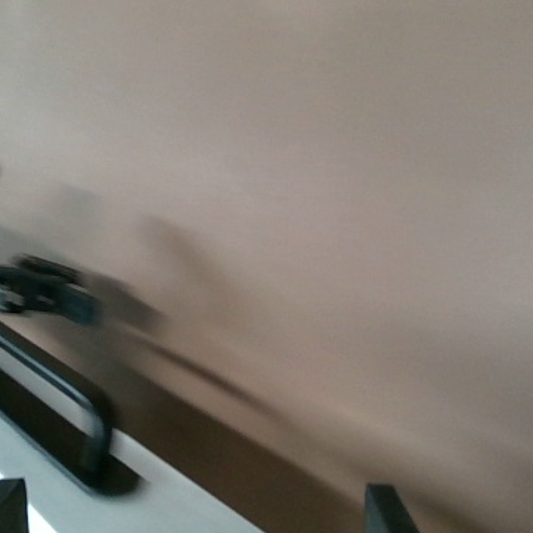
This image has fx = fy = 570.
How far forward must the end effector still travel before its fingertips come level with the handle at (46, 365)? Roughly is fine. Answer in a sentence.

Moving straight along its axis, the tool tip reaches the level of the handle at (46, 365) after 12 cm.

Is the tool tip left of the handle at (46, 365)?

no

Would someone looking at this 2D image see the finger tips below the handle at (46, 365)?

Yes.

